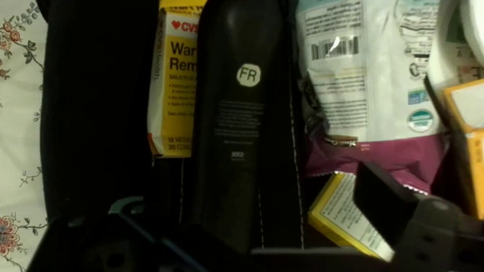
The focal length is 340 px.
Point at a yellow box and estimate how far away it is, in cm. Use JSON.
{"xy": [472, 98], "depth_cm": 17.7}
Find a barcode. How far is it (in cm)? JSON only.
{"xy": [330, 49], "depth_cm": 18.4}
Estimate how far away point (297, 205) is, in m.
0.218
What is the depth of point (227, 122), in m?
0.195
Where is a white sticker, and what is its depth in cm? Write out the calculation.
Position in the image: (249, 72)
Edges: (237, 72), (260, 78)
Size in pixels = sqrt((260 - 237)^2 + (78 - 72)^2) = 24 px
Real size: about 1.4 cm
Depth = focal length * real size / size in pixels = 340 * 1.4 / 24 = 19.8 cm
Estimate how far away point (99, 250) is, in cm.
11.0
